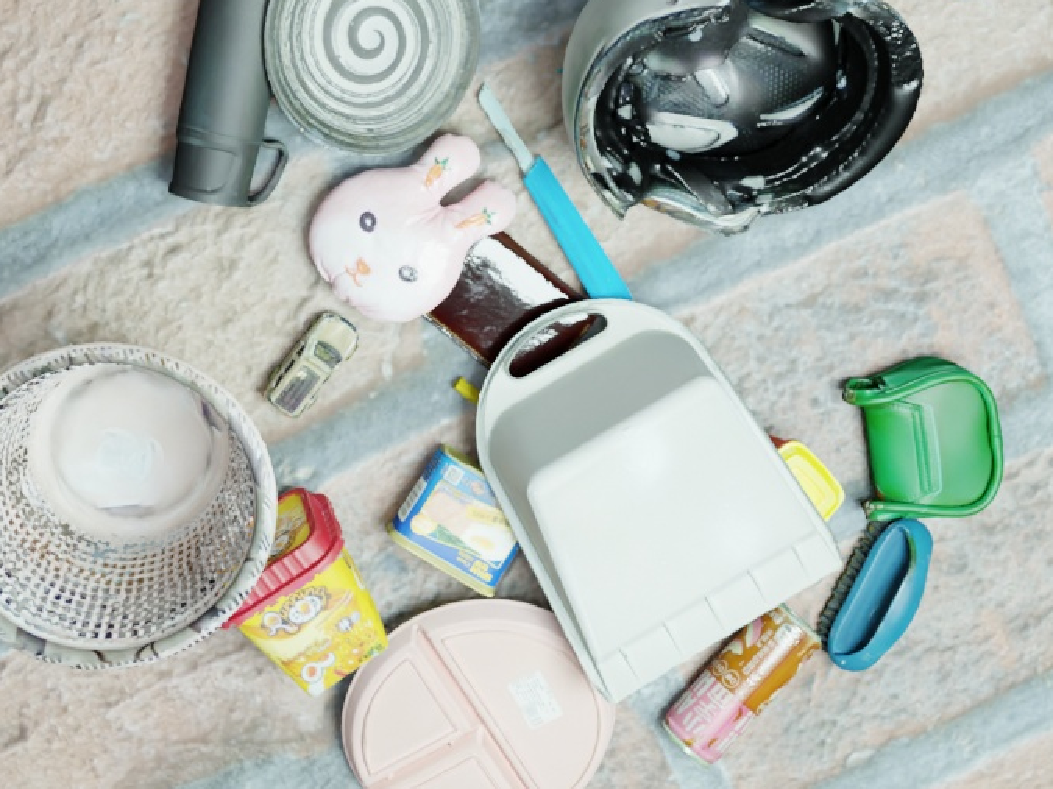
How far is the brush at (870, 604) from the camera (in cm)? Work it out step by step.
Edges: (925, 525), (838, 666)
True span across the view ≈ 14.1 cm
Apparent span = √((925 - 838)² + (666 - 525)²) = 166 px
Focal length ≈ 1430 px
Distance from the camera = focal length × true span / apparent span = 1430 × 14.1 / 166 = 121.5 cm
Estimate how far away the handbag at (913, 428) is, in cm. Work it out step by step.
Edges: (923, 356), (923, 517)
True span across the view ≈ 13.6 cm
Apparent span = 517 - 356 = 161 px
Distance from the camera = focal length × true span / apparent span = 1430 × 13.6 / 161 = 120.8 cm
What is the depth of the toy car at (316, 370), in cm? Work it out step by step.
Edges: (346, 318), (275, 409)
True span across the view ≈ 9.1 cm
Apparent span = √((346 - 275)² + (409 - 318)²) = 115 px
Distance from the camera = focal length × true span / apparent span = 1430 × 9.1 / 115 = 113.2 cm
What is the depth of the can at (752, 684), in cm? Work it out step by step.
Edges: (801, 620), (683, 749)
True span across the view ≈ 14.8 cm
Apparent span = √((801 - 683)² + (749 - 620)²) = 175 px
Distance from the camera = focal length × true span / apparent span = 1430 × 14.8 / 175 = 120.9 cm
